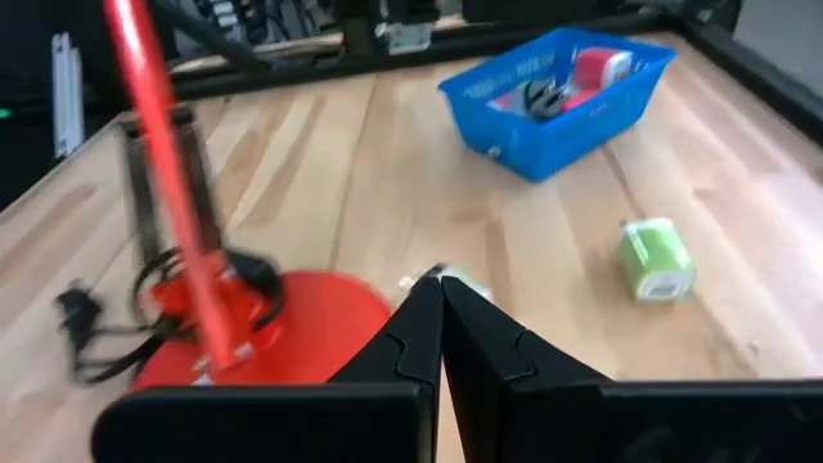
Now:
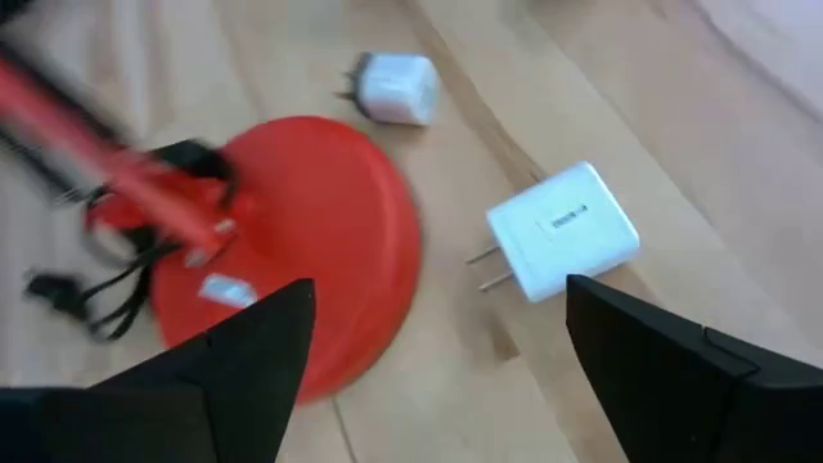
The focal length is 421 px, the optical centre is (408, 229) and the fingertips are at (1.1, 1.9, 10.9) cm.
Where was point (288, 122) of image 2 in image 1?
[349, 282]
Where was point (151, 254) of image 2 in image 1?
[171, 330]
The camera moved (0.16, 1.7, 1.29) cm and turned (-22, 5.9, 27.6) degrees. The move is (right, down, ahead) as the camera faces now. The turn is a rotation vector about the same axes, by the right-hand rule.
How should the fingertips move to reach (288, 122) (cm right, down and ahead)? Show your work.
Match in image 1: (349, 282)
Lens distortion: small
With the camera's turn undone = (349, 282) rotated by (22, -5.9, -27.6) degrees = (297, 157)
Shift in y = 157 - 122 = 35 px
Pixels from centre = 157 - 229 = -72 px
Depth = (focal length * move down - pixels from centre * move ahead) / shift = (421 * 1.7 - (-72) * 1.29) / 35 = (715.7 - (-92.88)) / 35 = 808.58 / 35 = 23.1 cm
Right of the camera = (x - centre x) * depth / focal length = (288 - 408) * 23.1 / 421 = -6.6 cm
Down from the camera = (y - centre y) * depth / focal length = (122 - 229) * 23.1 / 421 = -5.9 cm
Offset = (right, down, depth) - fingertips = (-6.6, -5.9, 23.1) - (1.1, 1.9, 10.9) = (-7.7, -7.8, 12.2) cm
Between the fingers? no
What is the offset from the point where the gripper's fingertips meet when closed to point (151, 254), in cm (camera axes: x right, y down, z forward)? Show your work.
Match in image 1: (171, 330)
Lens distortion: small, but the parallax is too slight for a reliable depth
Depth by eye: about 22.0 cm
Right of the camera: about -13.6 cm
Down from the camera: about 1.3 cm
Offset = (right, down, depth) - fingertips = (-13.6, 1.3, 22.0) - (1.1, 1.9, 10.9) = (-14.7, -0.6, 11.1) cm
Between the fingers? no
